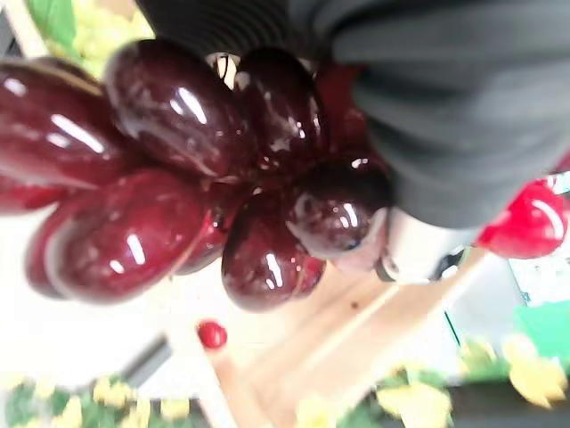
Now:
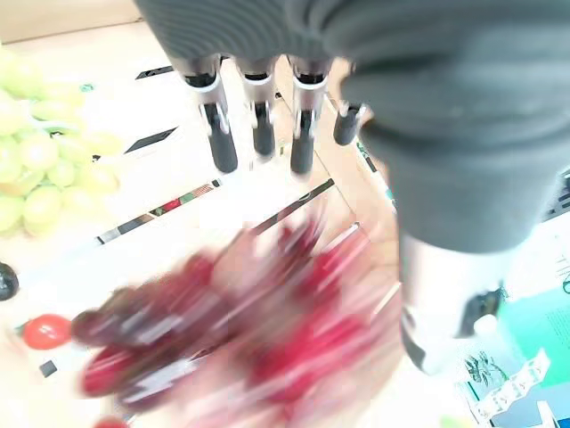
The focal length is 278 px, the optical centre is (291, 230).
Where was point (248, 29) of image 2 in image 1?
moved
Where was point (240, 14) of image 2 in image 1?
moved
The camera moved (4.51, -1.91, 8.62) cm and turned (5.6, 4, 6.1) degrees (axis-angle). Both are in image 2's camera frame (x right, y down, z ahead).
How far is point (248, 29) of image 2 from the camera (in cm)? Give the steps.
In image 1: it moved, so can't triangulate
Depth by eye ≈ 8.9 cm
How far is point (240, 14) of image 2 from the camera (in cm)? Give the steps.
In image 1: it moved, so can't triangulate
Depth by eye ≈ 8.5 cm
